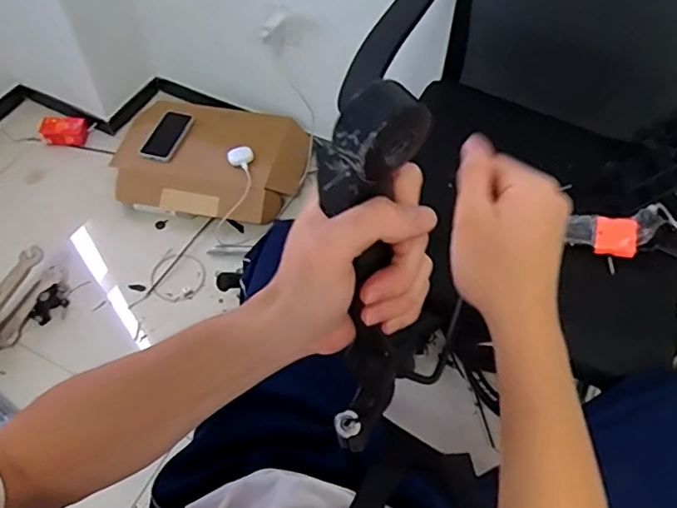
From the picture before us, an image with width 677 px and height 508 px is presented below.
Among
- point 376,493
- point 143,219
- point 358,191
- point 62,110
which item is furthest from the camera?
point 62,110

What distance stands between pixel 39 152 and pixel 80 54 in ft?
0.903

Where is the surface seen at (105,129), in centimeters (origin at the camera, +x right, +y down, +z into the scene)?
(-60.1, -32.0, 146.4)

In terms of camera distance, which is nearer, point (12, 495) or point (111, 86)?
point (12, 495)

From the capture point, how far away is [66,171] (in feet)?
4.702

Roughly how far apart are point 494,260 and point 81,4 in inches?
51.91

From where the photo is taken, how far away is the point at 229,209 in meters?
1.267

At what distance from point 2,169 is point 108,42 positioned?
41.1cm

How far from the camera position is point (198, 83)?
5.428 feet

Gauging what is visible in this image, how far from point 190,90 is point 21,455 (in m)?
1.354

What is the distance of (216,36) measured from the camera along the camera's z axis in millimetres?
1454

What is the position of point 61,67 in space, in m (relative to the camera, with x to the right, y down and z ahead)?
(-0.730, -0.493, 1.502)

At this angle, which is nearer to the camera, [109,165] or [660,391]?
[660,391]

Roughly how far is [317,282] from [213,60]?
1438 millimetres

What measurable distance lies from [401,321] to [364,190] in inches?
3.47

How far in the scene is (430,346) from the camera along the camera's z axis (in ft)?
3.895

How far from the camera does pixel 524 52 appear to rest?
97.7 cm

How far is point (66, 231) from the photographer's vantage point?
147.9 centimetres

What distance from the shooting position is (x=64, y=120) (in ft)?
4.671

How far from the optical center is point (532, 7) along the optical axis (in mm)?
928

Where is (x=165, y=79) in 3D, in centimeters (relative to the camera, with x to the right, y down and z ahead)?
(-47.5, -48.0, 156.5)

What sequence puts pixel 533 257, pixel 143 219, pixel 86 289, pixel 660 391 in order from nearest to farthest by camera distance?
pixel 533 257 → pixel 660 391 → pixel 86 289 → pixel 143 219

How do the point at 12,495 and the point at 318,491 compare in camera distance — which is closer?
the point at 12,495
